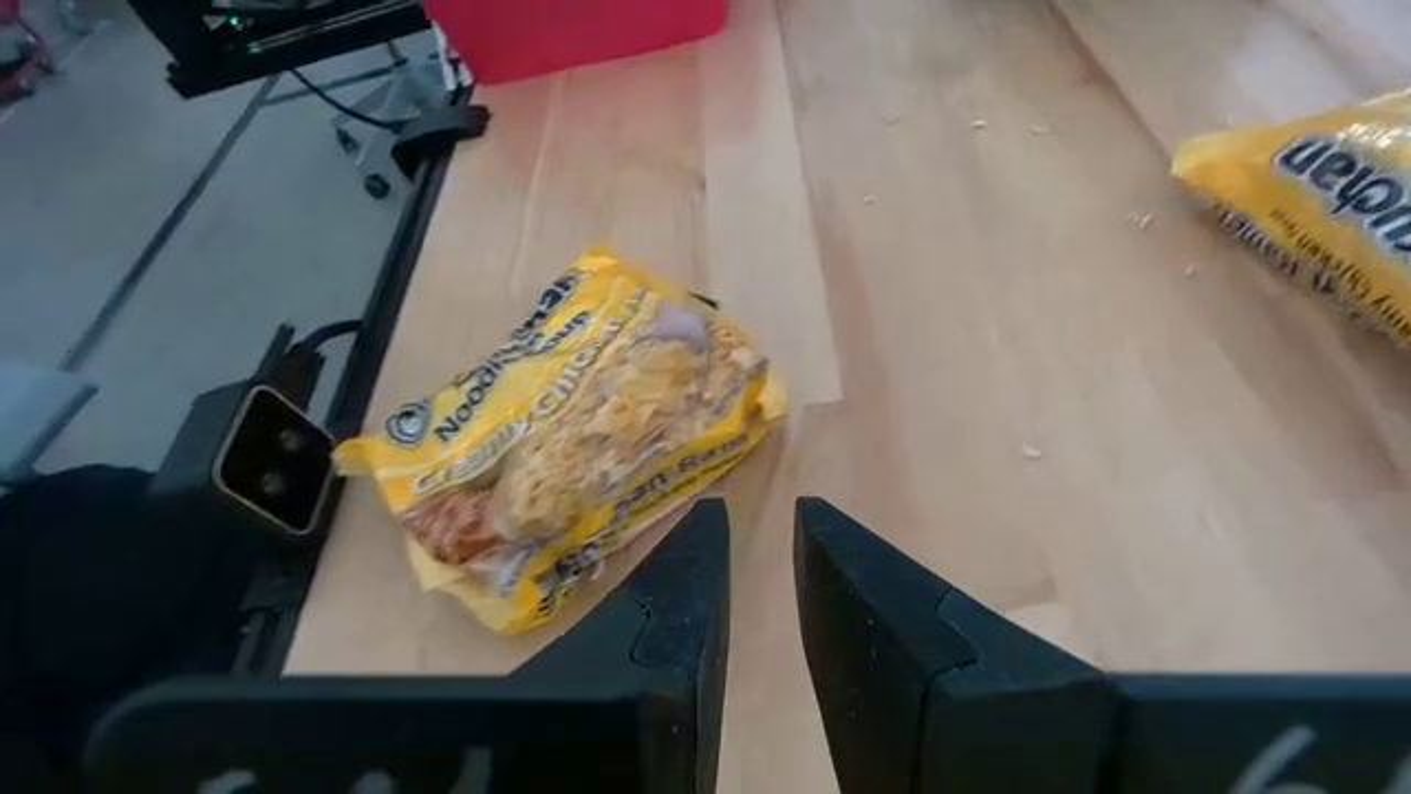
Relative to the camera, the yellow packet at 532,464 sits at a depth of 21.2 centimetres.
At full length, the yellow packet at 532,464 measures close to 12.3 centimetres.
